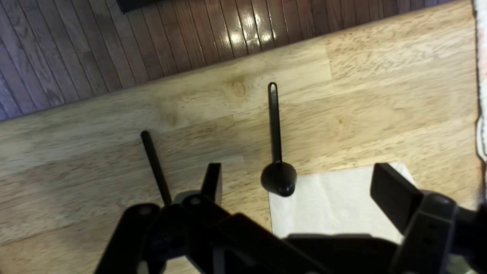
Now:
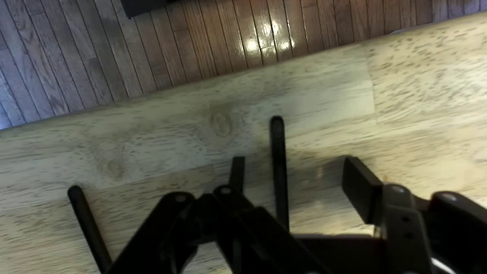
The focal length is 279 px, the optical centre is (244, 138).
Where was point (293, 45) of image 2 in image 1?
[275, 37]
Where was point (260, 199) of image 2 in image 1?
[262, 138]
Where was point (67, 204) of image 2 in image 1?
[139, 143]
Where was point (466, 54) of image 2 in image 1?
[383, 42]
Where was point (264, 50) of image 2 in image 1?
[248, 42]
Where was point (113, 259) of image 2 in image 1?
[167, 181]
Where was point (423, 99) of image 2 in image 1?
[360, 70]
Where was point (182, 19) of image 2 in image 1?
[172, 14]
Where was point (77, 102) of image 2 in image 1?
[73, 94]
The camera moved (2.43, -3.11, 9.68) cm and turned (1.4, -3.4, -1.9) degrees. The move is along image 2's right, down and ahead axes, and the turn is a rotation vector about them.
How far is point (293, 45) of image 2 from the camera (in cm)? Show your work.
In image 1: (275, 37)
Lens distortion: small
Without the rotation = (275, 37) rotated by (-1.4, 3.4, 1.9) degrees = (295, 45)
Disparity in x = 295 - 293 = 2 px, too small to triangulate
Estimated depth ≈ 102.9 cm
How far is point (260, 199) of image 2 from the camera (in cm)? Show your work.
In image 1: (262, 138)
Lens distortion: small
Without the rotation = (262, 138) rotated by (-1.4, 3.4, 1.9) degrees = (279, 146)
Disparity in y = 146 - 199 = -53 px
Pixels from centre = 146 - 138 = 8 px
Depth = (focal length × move down - pixels from centre × move ahead) / disparity = (279 × (-3.11) - 8 × 9.68) / (-53) = (-867.69 - 77.44) / (-53) = -945.13 / (-53) = 17.8 cm
